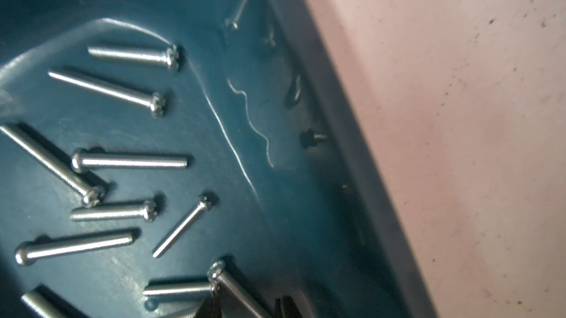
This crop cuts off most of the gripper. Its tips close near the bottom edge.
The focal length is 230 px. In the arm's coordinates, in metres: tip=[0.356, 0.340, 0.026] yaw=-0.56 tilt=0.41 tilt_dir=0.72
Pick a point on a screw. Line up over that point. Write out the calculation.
Screw: at (91, 193)
Spot straight below the gripper: (251, 295)
Offset right in the image ≈ -0.066 m
Offset up in the image ≈ 0.046 m
Image right, in the arm's axes = (cos(yaw), sin(yaw)) = (cos(-0.56), sin(-0.56)) = (0.847, -0.531)
Image up, in the arm's axes = (-sin(yaw), cos(yaw)) = (0.531, 0.847)
Move = offset right × image right + offset up × image up = -0.066 × (0.847, -0.531) + 0.046 × (0.531, 0.847) = (-0.031, 0.074) m
New position = tip + move = (0.356, 0.340) + (-0.031, 0.074) = (0.325, 0.414) m
Length of the move = √((-0.031)² + 0.074²) = 0.080 m
Lined up before moving (within 0.02 m)? 0.080 ≥ 0.02, so no
